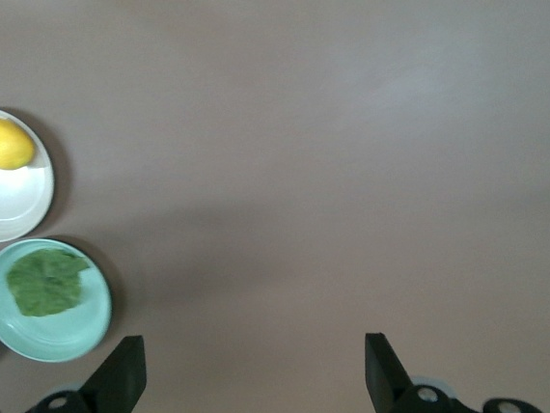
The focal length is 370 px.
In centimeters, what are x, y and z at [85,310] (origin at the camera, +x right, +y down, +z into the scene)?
(-29.2, 16.0, 57.8)

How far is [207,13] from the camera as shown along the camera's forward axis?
0.512 meters

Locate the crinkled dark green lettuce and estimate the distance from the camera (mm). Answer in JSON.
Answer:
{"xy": [45, 280], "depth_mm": 564}

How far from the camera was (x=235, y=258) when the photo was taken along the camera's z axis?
0.567m

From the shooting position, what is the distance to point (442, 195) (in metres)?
0.538

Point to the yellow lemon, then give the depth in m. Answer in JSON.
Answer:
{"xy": [3, 143], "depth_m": 0.499}

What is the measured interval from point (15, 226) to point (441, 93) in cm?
64.8

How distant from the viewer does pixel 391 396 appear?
0.372 ft

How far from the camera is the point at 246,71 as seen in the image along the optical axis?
0.523 meters

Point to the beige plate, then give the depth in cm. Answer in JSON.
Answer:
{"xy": [3, 206], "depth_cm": 56.0}

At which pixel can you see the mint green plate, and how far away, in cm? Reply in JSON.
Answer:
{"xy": [70, 329], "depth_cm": 58.4}

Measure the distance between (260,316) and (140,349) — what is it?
0.450 metres

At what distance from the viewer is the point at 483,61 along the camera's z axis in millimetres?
506

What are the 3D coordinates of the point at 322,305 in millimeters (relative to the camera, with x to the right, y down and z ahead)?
(73, 152, 573)

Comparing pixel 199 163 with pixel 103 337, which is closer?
pixel 199 163

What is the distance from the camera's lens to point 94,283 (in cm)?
56.8

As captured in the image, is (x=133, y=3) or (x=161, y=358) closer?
(x=133, y=3)

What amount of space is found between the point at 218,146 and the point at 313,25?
8.38 inches

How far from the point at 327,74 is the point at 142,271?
0.401m

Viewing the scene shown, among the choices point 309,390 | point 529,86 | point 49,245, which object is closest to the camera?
point 529,86

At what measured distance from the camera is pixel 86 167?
0.553m
